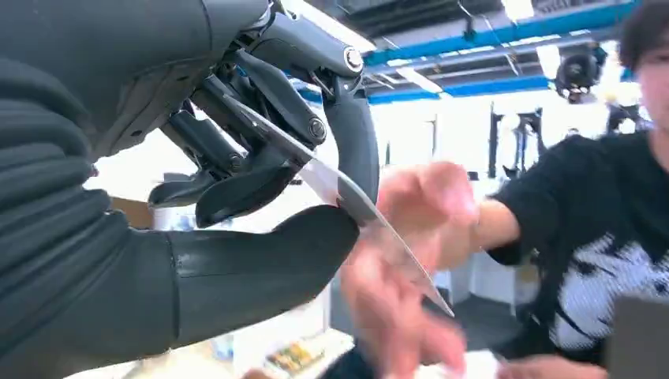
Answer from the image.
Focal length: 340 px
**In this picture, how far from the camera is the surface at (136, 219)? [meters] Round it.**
1.02

